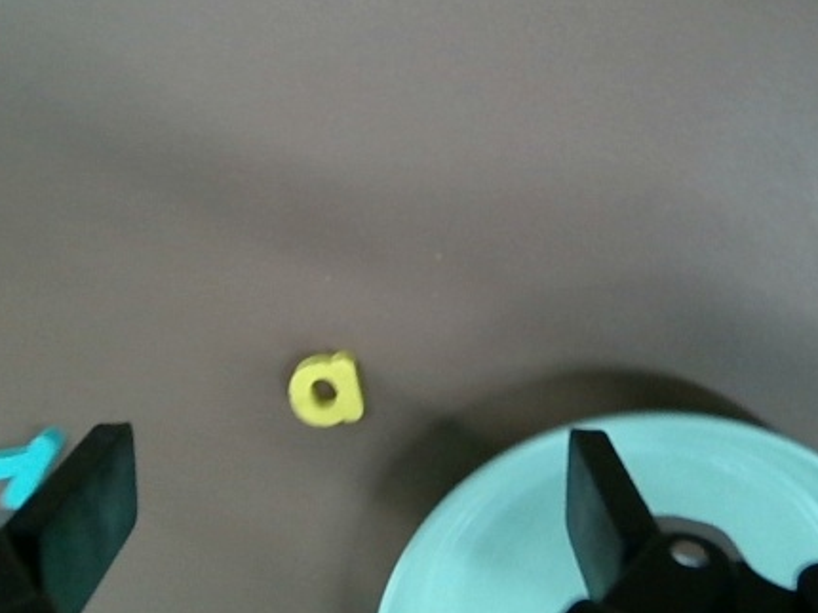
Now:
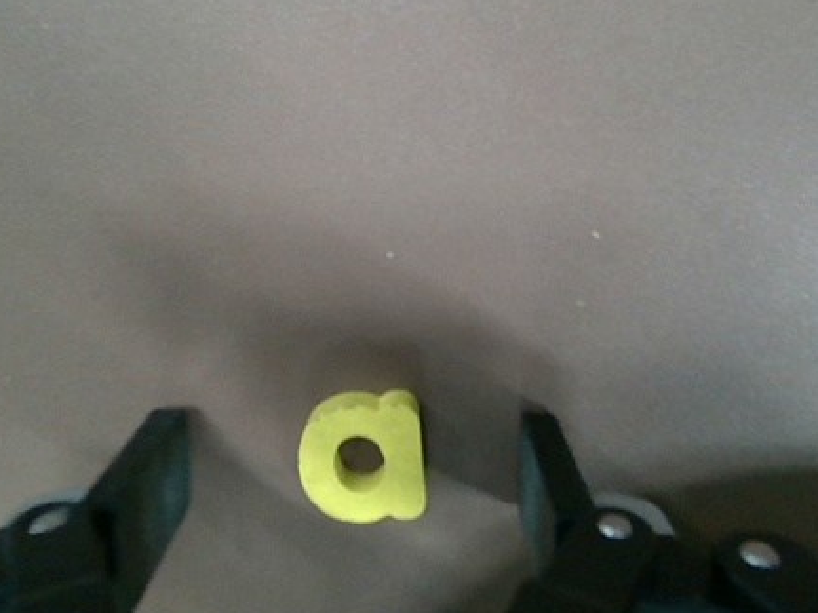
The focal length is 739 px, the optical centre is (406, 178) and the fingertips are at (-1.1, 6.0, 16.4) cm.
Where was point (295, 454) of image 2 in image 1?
[287, 390]
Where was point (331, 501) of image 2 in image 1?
[309, 416]
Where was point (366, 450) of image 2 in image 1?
[326, 386]
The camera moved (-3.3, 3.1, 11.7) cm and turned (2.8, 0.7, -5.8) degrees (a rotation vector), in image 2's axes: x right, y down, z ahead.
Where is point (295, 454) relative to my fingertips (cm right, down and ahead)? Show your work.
In image 1: (287, 390)
Lens distortion: small
With the camera's turn undone = (287, 390) rotated by (-2.8, -0.7, 5.8) degrees = (253, 416)
Disparity in x = 253 - 295 = -42 px
Pixels from centre = 253 - 406 = -153 px
Depth = (focal length * move right - pixels from centre * move ahead) / disparity = (739 * (-3.3) - (-153) * 11.7) / (-42) = (-2438.7 - (-1790.1)) / (-42) = -648.6 / (-42) = 15.4 cm
Right of the camera = (x - centre x) * depth / focal length = (295 - 406) * 15.4 / 739 = -2.3 cm
Down from the camera = (y - centre y) * depth / focal length = (454 - 178) * 15.4 / 739 = 5.8 cm
Offset = (right, down, depth) - fingertips = (-2.3, 5.8, 15.4) - (-1.1, 6.0, 16.4) = (-1.2, -0.2, -1.0) cm
Is that point where the fingertips would close? yes
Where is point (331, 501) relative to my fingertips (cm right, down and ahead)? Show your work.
In image 1: (309, 416)
Lens distortion: small
With the camera's turn undone = (309, 416) rotated by (-2.8, -0.7, 5.8) degrees = (272, 445)
Disparity in x = 272 - 331 = -59 px
Pixels from centre = 272 - 406 = -134 px
Depth = (focal length * move right - pixels from centre * move ahead) / disparity = (739 * (-3.3) - (-134) * 11.7) / (-59) = (-2438.7 - (-1567.8)) / (-59) = -870.9 / (-59) = 14.8 cm
Right of the camera = (x - centre x) * depth / focal length = (331 - 406) * 14.8 / 739 = -1.5 cm
Down from the camera = (y - centre y) * depth / focal length = (501 - 178) * 14.8 / 739 = 6.5 cm
Offset = (right, down, depth) - fingertips = (-1.5, 6.5, 14.8) - (-1.1, 6.0, 16.4) = (-0.4, 0.5, -1.6) cm
Is that point where the fingertips would close? yes
